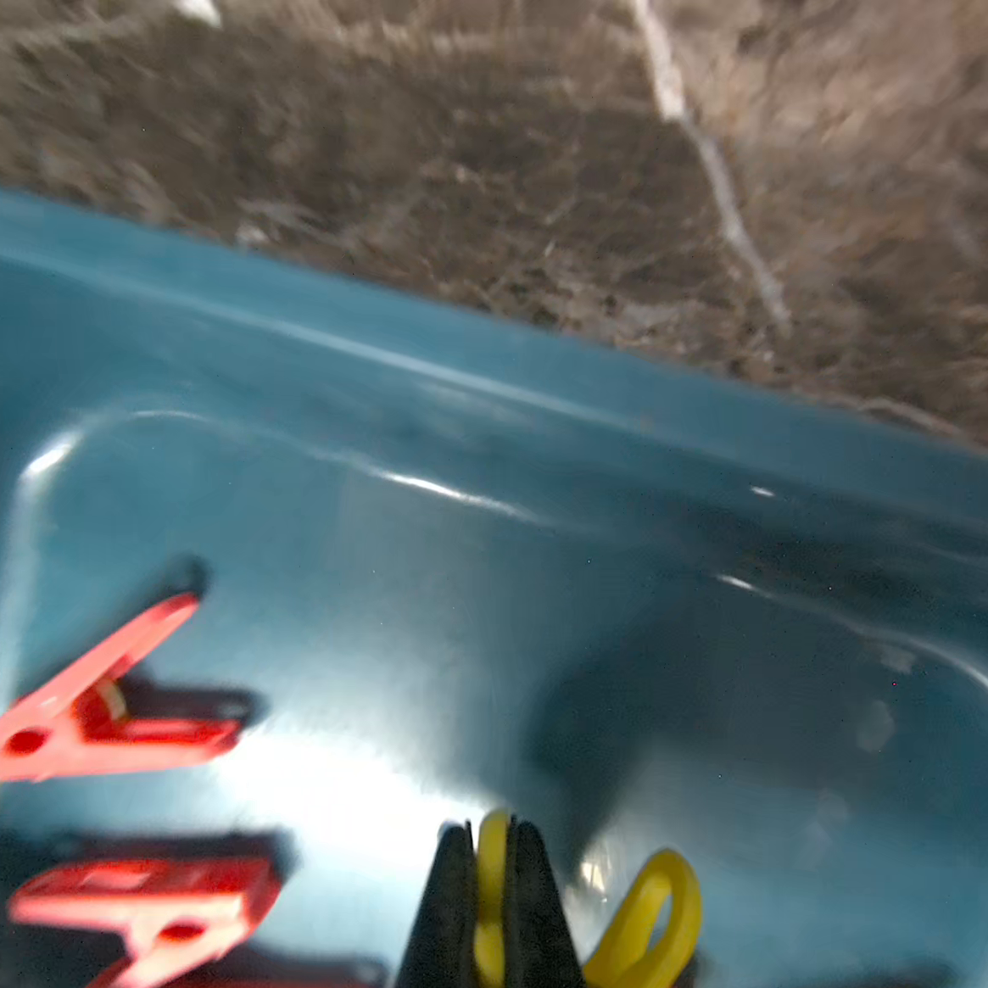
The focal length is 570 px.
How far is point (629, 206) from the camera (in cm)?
10.7
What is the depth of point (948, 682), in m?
0.103
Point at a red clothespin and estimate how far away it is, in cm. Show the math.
Position in the image: (182, 909)
Opposite edges: (125, 860), (182, 974)
Apparent size = sqrt((182 - 125)**2 + (974 - 860)**2) = 127 px
Real size ~ 2.6 cm
Depth = focal length * real size / apparent size = 570 * 2.6 / 127 = 11.7 cm
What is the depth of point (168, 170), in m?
0.117
